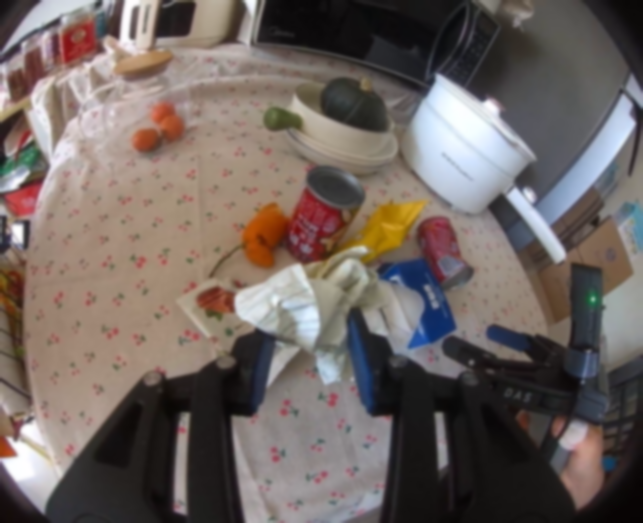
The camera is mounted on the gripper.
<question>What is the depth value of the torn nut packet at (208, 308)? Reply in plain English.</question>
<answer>The camera sees the torn nut packet at (208, 308) at a depth of 7.2 inches.</answer>
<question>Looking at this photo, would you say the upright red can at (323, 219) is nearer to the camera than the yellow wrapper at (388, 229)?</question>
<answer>Yes.</answer>
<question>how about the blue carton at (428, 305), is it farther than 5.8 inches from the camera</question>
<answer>Yes.</answer>
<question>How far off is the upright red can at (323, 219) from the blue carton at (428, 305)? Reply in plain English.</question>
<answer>In the real scene, the blue carton at (428, 305) and the upright red can at (323, 219) are separated by 5.3 inches, point to point.</answer>
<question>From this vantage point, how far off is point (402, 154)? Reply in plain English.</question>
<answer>Point (402, 154) sits 16.6 inches from the camera.</answer>
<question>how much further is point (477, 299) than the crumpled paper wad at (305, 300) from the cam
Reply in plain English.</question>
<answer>The depth of point (477, 299) minus the depth of the crumpled paper wad at (305, 300) comes out to 7.0 inches.</answer>
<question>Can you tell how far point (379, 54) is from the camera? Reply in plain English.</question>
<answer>Point (379, 54) appears at a camera distance of 12.8 inches.</answer>
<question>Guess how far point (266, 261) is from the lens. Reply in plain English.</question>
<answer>Seen from the camera, point (266, 261) lies at a depth of 8.7 inches.</answer>
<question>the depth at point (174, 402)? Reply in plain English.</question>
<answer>Point (174, 402) is at a depth of 2.5 inches.</answer>
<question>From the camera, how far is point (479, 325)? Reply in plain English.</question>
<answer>Measured from the camera, point (479, 325) is 10.1 inches away.</answer>
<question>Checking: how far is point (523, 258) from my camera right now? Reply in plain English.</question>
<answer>Point (523, 258) has a depth from the camera of 19.4 inches.</answer>
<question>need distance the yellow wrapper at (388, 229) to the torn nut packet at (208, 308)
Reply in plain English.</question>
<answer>Measured in 3D, the distance from the yellow wrapper at (388, 229) to the torn nut packet at (208, 308) is 6.7 inches.</answer>
